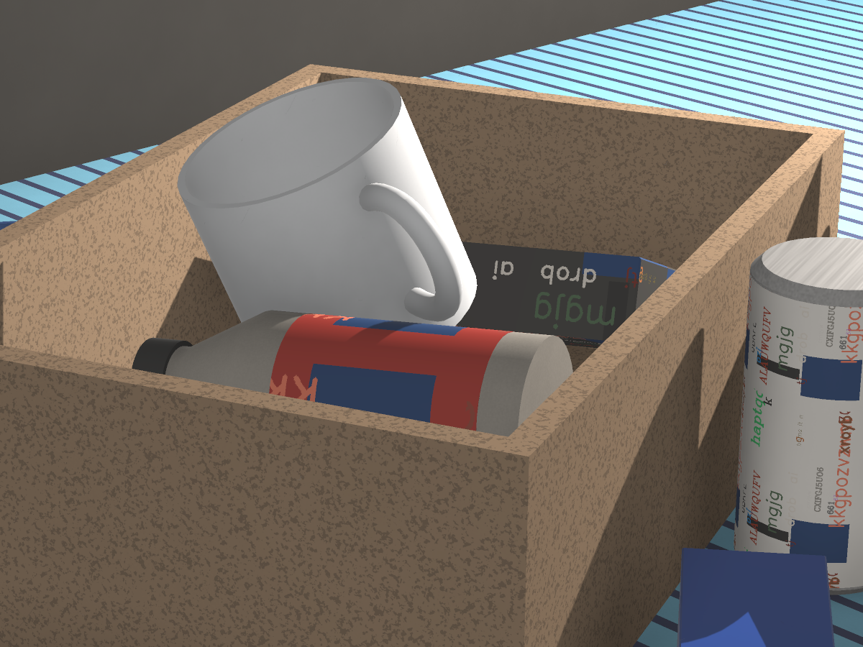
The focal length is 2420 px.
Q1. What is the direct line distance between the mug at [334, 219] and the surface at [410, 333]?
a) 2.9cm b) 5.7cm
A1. b

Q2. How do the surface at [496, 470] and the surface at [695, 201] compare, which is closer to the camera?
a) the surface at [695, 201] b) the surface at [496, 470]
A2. b

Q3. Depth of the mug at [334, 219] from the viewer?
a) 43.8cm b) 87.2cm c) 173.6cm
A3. b

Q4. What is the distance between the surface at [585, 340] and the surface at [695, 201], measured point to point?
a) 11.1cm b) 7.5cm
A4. a

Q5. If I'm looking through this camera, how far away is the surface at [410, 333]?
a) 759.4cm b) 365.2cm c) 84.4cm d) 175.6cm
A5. c

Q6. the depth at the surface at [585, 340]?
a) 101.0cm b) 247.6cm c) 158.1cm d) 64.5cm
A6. a

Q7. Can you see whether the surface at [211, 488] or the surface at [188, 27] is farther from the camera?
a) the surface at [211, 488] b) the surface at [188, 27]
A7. b

